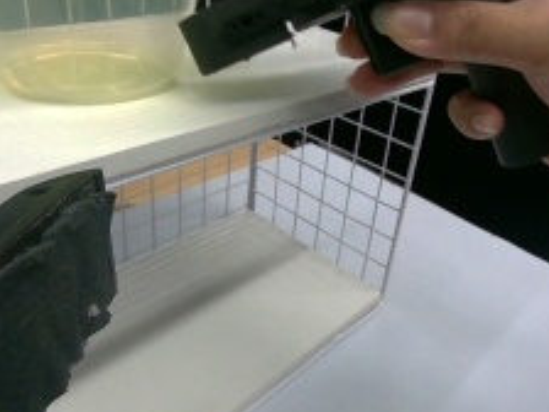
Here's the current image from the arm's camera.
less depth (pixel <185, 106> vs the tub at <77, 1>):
the tub at <77, 1>
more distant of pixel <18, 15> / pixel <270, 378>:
pixel <270, 378>
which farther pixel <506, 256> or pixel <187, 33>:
pixel <506, 256>
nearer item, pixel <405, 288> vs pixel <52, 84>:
pixel <52, 84>
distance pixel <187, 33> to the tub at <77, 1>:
40mm
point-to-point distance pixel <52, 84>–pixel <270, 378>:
220mm
